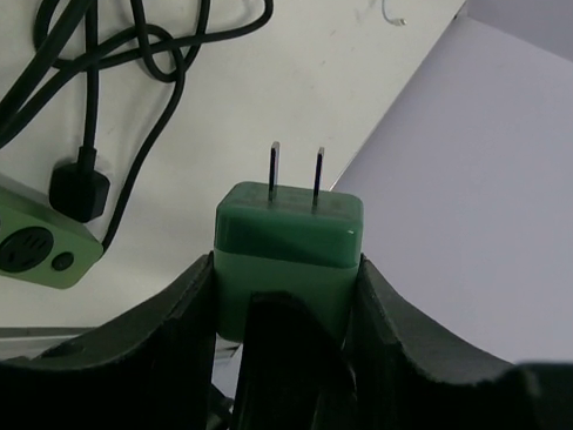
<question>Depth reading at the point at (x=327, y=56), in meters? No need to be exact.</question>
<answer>The point at (x=327, y=56) appears at a camera distance of 0.53 m.</answer>
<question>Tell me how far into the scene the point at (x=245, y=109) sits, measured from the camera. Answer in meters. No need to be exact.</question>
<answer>The estimated depth of the point at (x=245, y=109) from the camera is 0.46 m.</answer>
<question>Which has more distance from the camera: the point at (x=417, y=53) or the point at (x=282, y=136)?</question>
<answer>Ranking the point at (x=282, y=136) and the point at (x=417, y=53) by depth, the farther comes out as the point at (x=417, y=53).</answer>
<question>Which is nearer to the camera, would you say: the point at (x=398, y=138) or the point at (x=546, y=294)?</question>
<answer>Comparing how far the point at (x=398, y=138) and the point at (x=546, y=294) are from the camera, the nearer is the point at (x=546, y=294).</answer>
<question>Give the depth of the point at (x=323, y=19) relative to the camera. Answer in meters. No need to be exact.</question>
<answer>From the lens, the point at (x=323, y=19) is about 0.48 m away.</answer>
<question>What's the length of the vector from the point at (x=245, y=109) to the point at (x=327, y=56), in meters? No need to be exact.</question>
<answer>Straight-line distance, the point at (x=245, y=109) to the point at (x=327, y=56): 0.13 m.</answer>
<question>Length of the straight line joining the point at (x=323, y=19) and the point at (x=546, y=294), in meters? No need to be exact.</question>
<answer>The point at (x=546, y=294) lies at a distance from the point at (x=323, y=19) of about 0.54 m.</answer>
